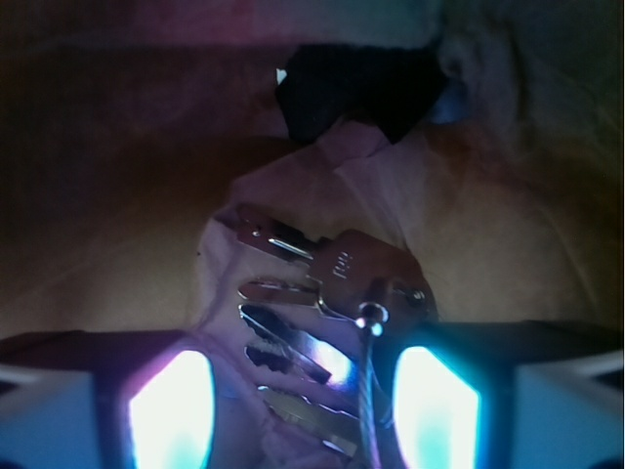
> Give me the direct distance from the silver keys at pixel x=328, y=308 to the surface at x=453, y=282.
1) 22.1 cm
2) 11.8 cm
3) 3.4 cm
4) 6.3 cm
3
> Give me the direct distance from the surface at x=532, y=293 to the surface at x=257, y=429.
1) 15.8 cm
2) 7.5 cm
2
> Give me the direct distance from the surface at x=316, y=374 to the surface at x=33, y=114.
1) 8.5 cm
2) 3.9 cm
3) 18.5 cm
1
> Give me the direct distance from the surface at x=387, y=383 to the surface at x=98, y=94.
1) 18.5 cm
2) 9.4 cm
2
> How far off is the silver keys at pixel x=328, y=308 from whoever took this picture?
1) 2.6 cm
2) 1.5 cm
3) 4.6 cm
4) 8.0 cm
4
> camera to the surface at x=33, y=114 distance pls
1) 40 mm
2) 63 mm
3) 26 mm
2
